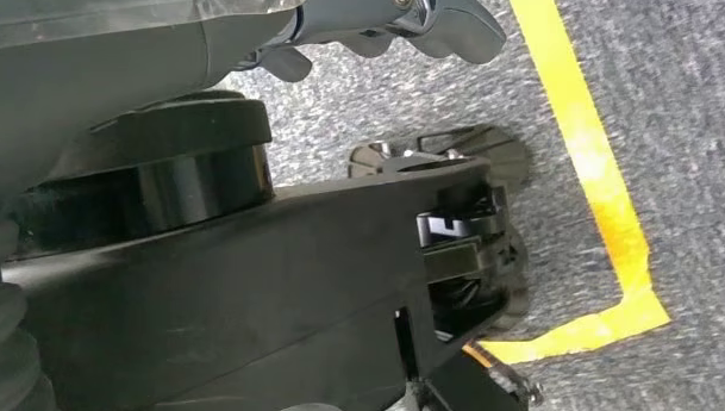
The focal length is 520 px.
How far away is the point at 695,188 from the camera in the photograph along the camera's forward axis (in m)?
0.418

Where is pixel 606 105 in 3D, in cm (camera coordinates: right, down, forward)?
(20.5, -8.4, 42.7)

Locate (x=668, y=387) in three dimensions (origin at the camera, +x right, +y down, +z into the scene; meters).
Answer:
(0.275, 0.164, 0.466)

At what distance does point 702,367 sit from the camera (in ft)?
1.480

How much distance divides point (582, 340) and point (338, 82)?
33.9 cm

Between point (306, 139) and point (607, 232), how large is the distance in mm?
303

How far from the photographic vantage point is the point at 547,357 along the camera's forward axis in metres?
0.502

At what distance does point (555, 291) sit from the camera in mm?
483

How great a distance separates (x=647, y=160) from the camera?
0.426 metres

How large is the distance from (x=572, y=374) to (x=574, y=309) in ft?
0.222

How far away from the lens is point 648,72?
0.410 m

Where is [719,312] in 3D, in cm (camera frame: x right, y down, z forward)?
(30.3, 9.1, 43.6)

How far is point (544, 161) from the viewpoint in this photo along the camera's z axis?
0.457 m

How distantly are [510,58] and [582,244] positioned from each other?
0.178 meters

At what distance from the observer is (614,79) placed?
420mm

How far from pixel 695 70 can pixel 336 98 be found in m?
0.313

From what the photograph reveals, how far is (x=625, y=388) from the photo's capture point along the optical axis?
48.1cm
